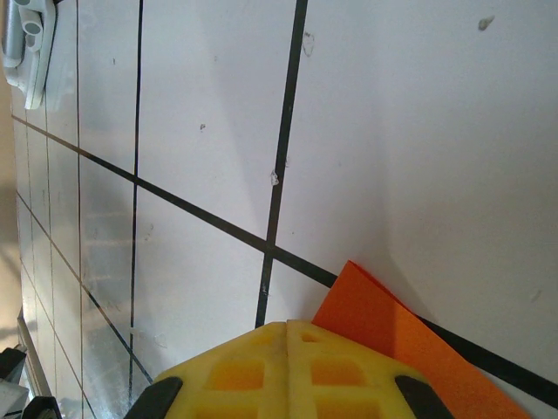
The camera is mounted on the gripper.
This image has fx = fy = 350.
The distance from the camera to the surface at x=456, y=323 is 6.5 cm.
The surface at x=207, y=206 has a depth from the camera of 12.4 cm.
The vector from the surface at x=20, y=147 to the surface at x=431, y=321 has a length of 50.4 cm.
